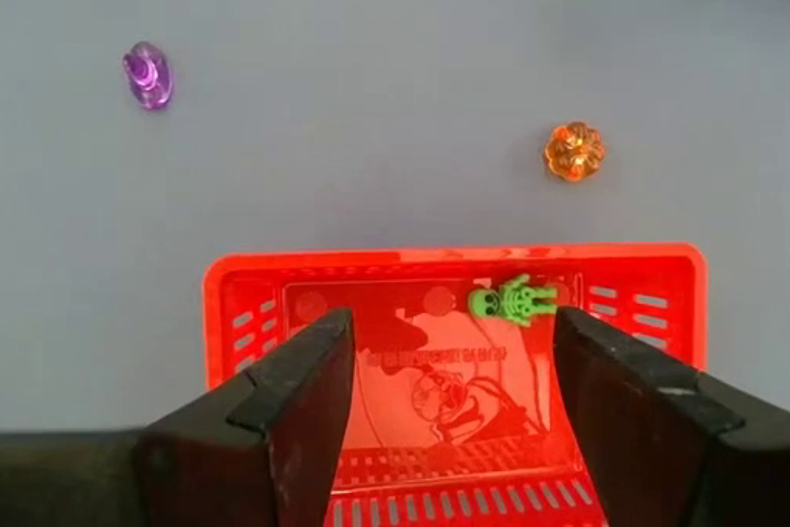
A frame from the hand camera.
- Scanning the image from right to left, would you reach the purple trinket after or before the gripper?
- After
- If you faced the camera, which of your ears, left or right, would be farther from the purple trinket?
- Left
